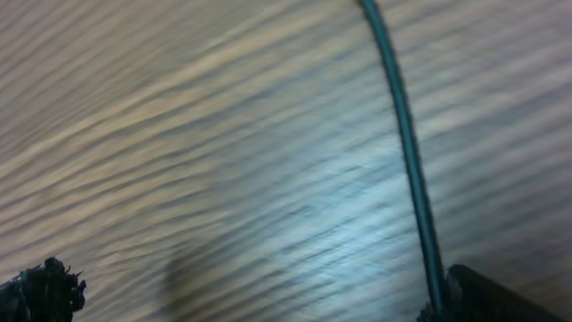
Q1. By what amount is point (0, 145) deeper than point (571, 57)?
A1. 6.5 centimetres.

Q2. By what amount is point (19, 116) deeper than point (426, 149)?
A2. 5.9 centimetres.

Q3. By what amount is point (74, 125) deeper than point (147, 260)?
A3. 2.7 centimetres.

